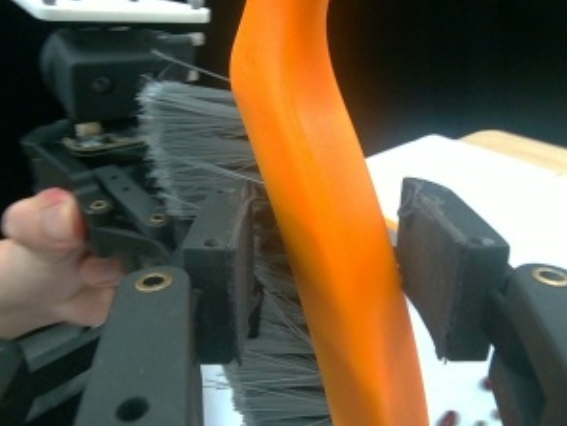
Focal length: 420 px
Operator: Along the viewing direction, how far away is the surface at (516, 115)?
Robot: Roughly 53.7 in
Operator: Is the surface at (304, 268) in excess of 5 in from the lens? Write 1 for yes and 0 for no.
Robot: 0
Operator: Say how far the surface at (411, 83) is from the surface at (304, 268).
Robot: Roughly 55.7 in
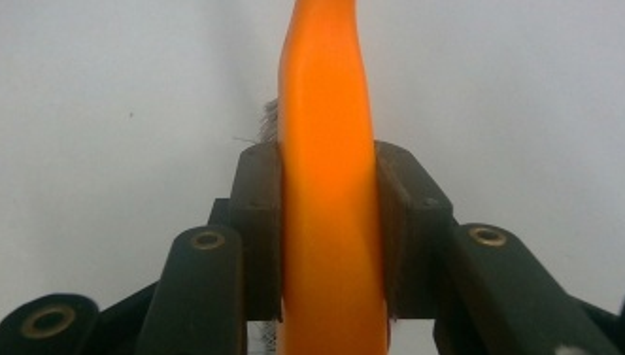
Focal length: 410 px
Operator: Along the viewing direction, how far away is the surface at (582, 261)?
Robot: Roughly 7.1 in
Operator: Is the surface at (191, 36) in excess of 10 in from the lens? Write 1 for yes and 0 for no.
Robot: 0
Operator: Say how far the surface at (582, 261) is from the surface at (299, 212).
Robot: Roughly 6.1 in
